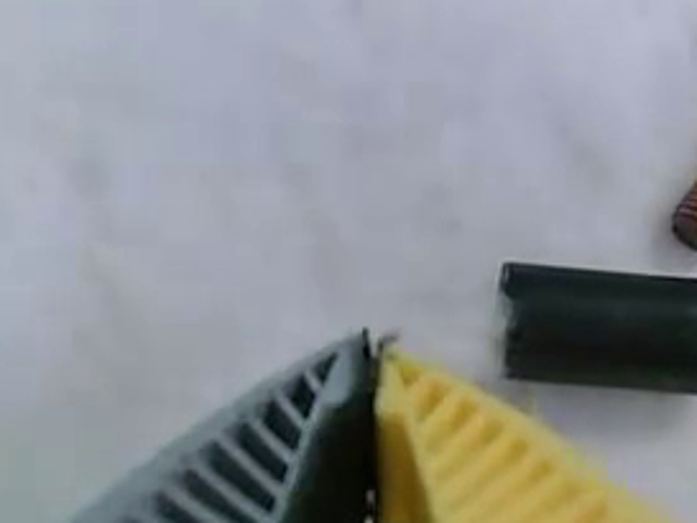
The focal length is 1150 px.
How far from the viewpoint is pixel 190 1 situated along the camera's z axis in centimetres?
21.0

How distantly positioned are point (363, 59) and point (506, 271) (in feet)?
0.173

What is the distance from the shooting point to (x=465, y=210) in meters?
0.191

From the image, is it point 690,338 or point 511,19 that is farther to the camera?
point 511,19

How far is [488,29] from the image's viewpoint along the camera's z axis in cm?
20.6

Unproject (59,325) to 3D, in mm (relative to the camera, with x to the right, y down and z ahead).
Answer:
(-45, 10, 187)

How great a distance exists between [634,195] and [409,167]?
0.038m

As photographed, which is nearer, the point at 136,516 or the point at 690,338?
the point at 136,516

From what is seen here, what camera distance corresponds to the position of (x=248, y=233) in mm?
192

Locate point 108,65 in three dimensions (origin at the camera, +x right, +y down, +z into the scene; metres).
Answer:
(-0.042, -0.035, 0.206)

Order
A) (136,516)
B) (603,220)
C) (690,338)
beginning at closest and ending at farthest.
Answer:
(136,516) → (690,338) → (603,220)

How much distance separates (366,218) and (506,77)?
0.037 m

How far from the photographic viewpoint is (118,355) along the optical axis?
184 millimetres

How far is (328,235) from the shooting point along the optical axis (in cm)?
19.1

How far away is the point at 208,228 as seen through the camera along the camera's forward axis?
0.630ft

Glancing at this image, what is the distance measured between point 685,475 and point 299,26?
10.1 centimetres

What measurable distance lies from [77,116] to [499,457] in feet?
0.406

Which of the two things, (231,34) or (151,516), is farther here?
(231,34)

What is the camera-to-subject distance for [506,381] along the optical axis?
0.589 feet

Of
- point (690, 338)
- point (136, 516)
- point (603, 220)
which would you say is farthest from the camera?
point (603, 220)

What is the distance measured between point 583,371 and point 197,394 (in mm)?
58

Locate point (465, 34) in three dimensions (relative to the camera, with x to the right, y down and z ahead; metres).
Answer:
(0.021, -0.041, 0.205)

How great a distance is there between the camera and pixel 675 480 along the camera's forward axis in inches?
6.81
